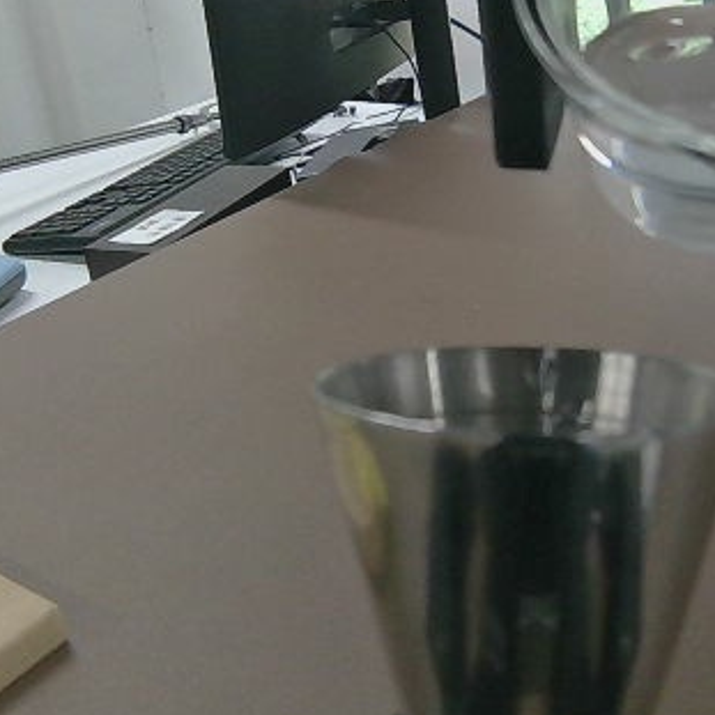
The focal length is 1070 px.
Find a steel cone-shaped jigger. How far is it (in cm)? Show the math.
Location: (529, 490)
Edges: (359, 547), (702, 547)
Size in pixels = 702 - 359 = 343 px
Actual size ≈ 3.5 cm
Distance from the camera = focal length × actual size / size in pixels = 1070 × 3.5 / 343 = 10.9 cm
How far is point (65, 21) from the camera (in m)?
2.48
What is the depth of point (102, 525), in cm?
49.0
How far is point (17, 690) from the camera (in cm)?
39.6
